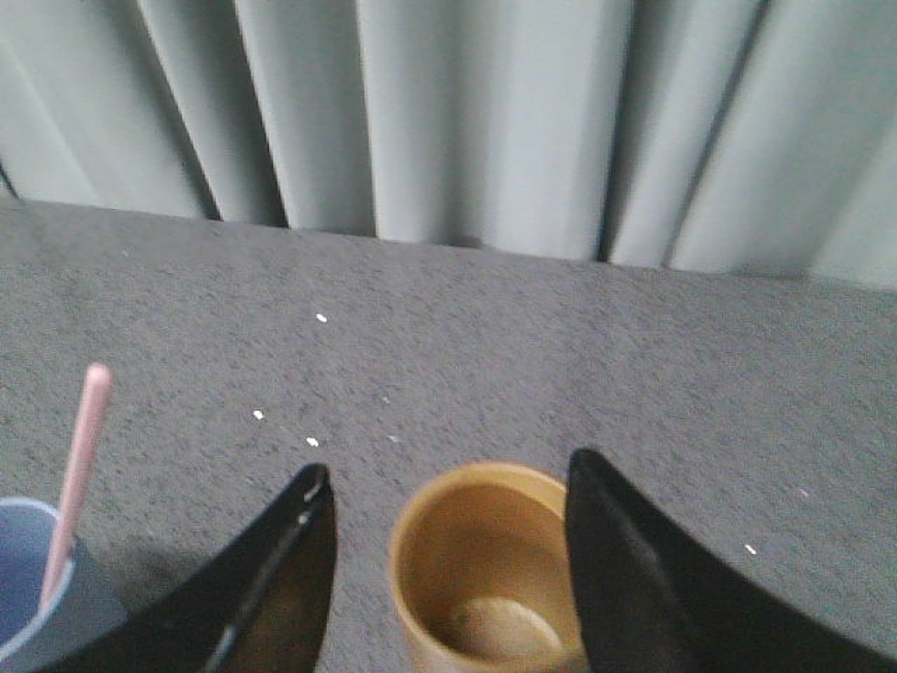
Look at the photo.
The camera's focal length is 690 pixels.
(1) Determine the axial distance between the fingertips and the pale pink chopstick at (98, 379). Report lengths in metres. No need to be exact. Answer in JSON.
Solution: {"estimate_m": 0.10}
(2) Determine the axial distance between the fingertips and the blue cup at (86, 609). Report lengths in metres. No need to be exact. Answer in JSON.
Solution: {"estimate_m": 0.13}
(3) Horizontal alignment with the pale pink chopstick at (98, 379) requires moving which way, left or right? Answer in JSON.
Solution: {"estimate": "left"}
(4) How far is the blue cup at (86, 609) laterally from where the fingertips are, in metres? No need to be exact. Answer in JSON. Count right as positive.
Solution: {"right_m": -0.15}
